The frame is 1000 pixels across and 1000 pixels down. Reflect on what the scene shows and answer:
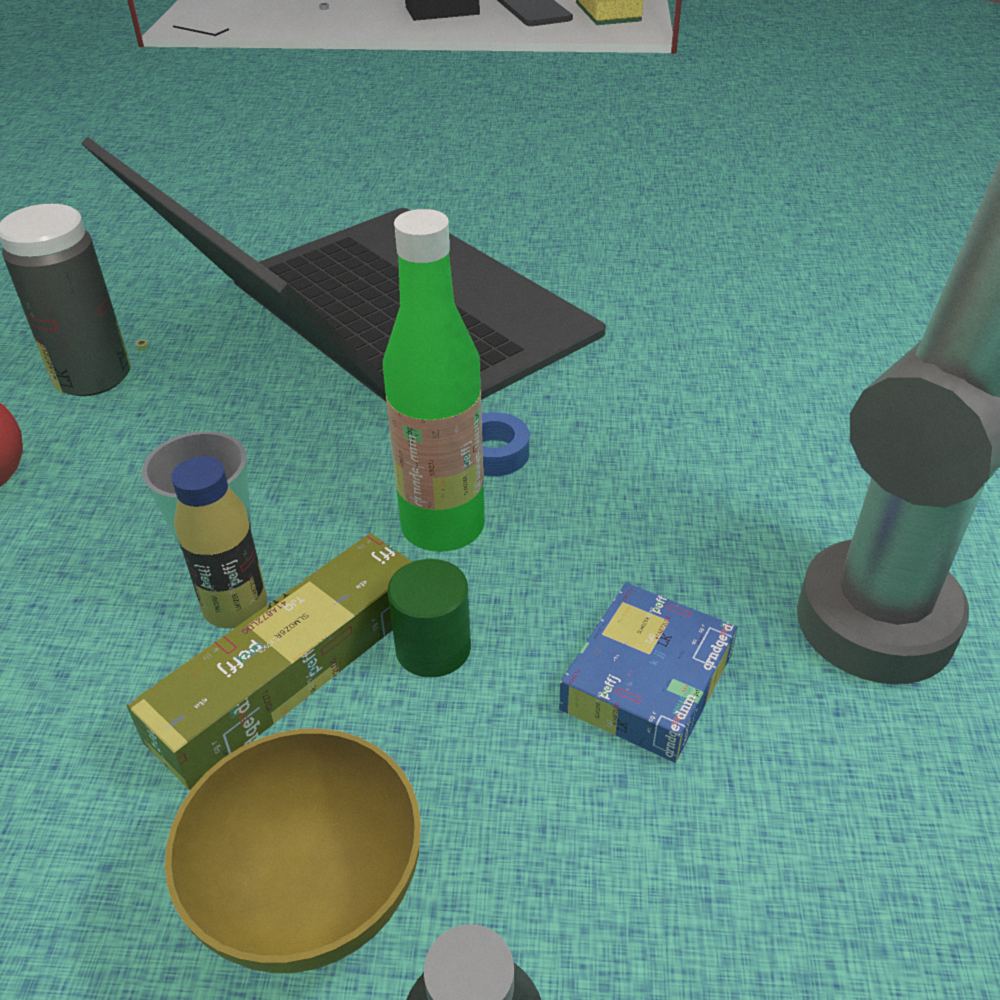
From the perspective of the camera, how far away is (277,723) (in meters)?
0.593

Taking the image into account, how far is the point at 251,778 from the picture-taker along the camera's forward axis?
527 millimetres

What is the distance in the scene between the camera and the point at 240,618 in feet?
2.111

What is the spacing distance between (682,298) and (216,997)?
2.268ft

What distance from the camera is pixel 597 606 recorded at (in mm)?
657

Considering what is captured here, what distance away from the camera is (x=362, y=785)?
1.746 feet

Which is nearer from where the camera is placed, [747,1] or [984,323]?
[984,323]

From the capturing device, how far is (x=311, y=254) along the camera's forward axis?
3.207ft

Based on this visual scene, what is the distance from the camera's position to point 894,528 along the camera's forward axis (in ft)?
1.821

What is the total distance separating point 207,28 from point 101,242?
62.5cm

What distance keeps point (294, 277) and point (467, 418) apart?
1.291 ft

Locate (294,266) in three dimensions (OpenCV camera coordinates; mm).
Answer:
(-196, -222, 961)

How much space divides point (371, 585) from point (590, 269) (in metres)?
0.479

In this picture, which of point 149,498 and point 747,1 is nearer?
point 149,498

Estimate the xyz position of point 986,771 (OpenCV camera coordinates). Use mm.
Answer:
(272, 152, 563)

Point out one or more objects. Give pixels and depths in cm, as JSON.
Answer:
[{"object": "cylinder", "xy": [430, 617], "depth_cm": 57.7}, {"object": "box", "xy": [268, 662], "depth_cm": 57.7}]

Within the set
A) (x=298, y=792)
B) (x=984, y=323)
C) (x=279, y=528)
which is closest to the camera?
(x=984, y=323)

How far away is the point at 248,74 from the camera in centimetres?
137.1
